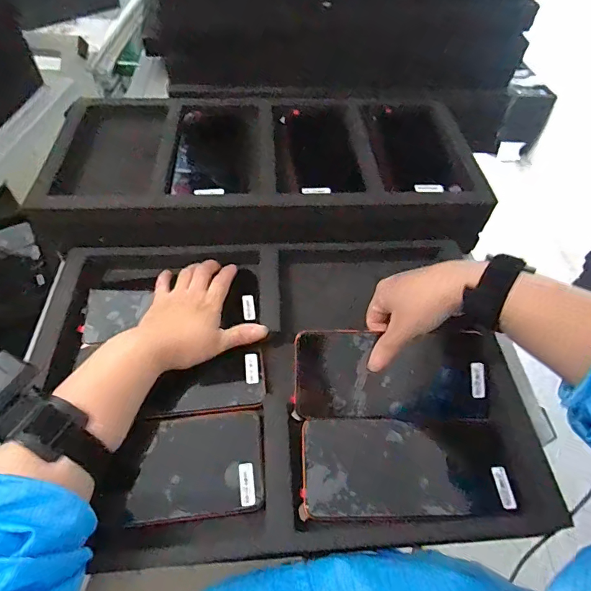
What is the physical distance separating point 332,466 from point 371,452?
0.114ft

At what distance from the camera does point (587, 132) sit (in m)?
2.037

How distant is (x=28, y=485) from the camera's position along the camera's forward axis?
25.1 centimetres

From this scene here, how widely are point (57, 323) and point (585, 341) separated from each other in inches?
17.02

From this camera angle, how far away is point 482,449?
35.5 cm

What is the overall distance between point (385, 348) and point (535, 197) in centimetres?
228.3

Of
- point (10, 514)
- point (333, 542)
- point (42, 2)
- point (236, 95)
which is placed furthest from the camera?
point (42, 2)

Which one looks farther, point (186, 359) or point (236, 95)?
point (236, 95)

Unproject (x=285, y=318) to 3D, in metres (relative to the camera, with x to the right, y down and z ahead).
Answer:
(-0.010, 0.024, 0.431)

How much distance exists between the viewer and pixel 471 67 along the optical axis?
576 millimetres

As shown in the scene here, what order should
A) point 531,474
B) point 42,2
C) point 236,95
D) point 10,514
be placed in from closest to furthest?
point 10,514, point 531,474, point 236,95, point 42,2

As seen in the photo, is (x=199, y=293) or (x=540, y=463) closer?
(x=540, y=463)

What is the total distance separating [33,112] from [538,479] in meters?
0.879

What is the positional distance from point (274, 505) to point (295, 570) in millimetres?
50

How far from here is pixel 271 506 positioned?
0.309 m

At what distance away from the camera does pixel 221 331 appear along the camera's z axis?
38.6 cm

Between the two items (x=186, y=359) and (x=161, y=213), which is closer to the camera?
(x=186, y=359)

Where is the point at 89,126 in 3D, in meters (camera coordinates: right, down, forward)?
(-0.255, -0.209, 0.512)

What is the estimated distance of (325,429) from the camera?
1.169 ft

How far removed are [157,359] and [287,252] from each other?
18.7 centimetres

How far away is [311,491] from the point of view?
32.4 centimetres

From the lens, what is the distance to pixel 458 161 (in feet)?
1.722

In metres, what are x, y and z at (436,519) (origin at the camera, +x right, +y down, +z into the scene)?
(0.106, 0.169, 0.312)
